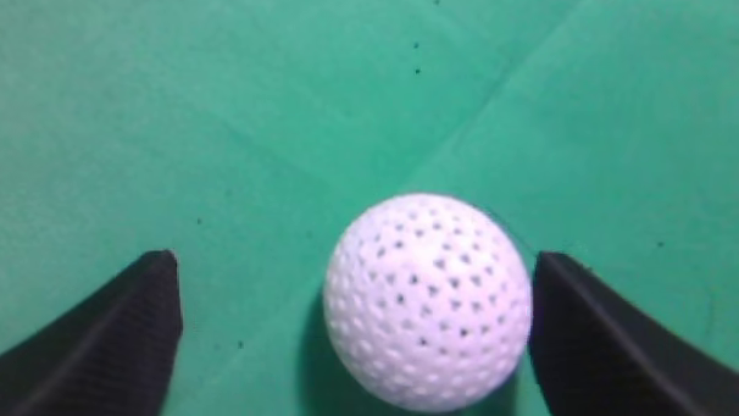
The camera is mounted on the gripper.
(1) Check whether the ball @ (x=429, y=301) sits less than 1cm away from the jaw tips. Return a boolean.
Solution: false
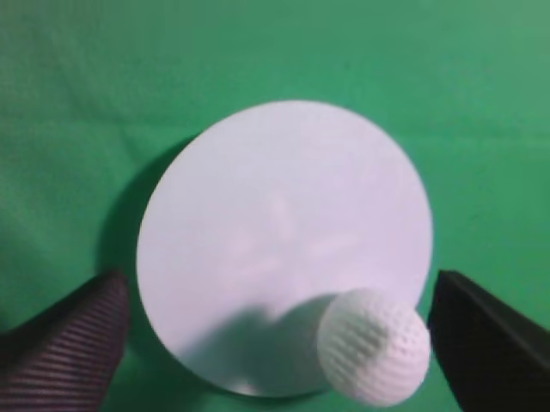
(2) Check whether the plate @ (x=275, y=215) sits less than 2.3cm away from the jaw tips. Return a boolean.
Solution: false
